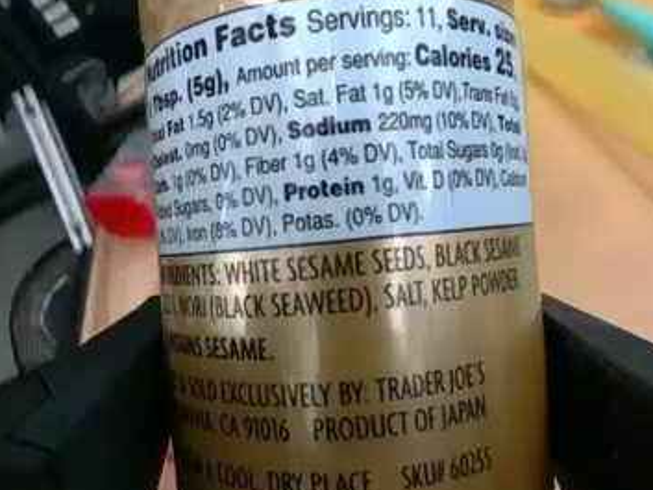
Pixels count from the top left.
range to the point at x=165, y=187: 8.4 centimeters
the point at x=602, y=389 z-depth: 8.7 centimeters
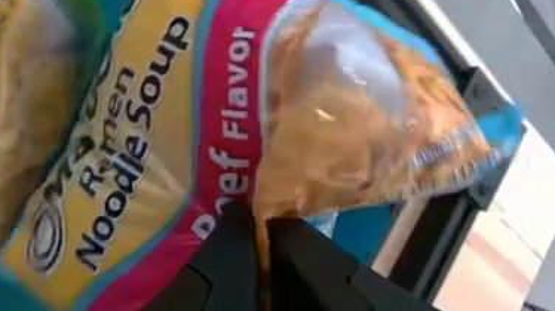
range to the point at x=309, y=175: 9.9 centimeters
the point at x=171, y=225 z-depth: 11.5 centimeters
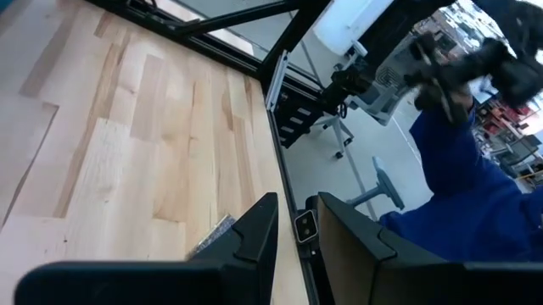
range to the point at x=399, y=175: 310.3 centimeters
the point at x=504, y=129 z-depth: 411.9 centimeters
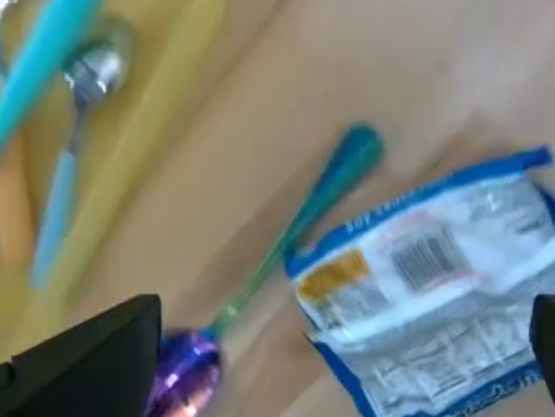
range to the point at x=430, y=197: 22.9 centimeters
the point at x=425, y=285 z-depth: 23.0 centimeters
